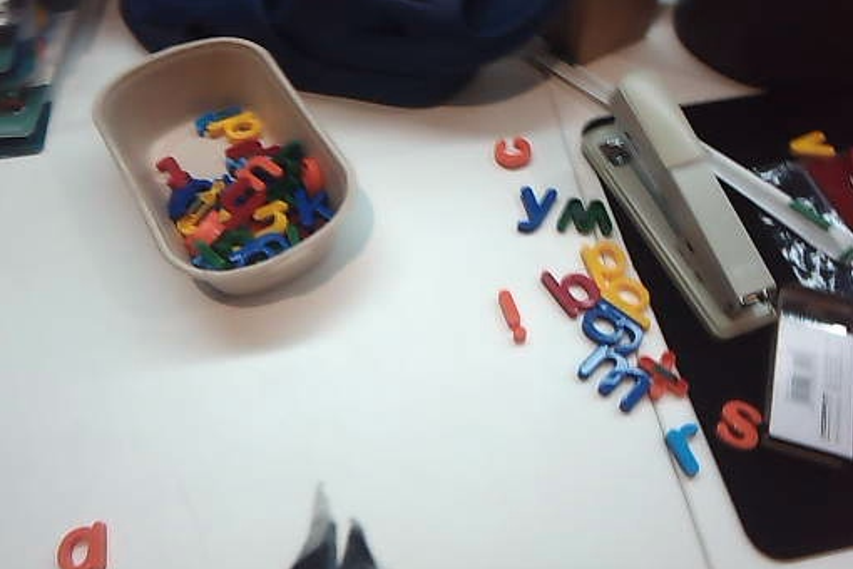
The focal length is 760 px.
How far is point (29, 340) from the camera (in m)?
0.433
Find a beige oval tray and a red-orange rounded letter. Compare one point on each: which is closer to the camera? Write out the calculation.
Beige oval tray: pixel (141, 101), depth ≈ 49.4 cm
Red-orange rounded letter: pixel (84, 548), depth ≈ 36.5 cm
Compare the depths: 36.5 < 49.4
Answer: red-orange rounded letter
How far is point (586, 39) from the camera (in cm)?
52.6
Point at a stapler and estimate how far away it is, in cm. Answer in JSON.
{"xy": [691, 210], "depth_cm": 40.9}
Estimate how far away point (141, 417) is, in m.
0.403
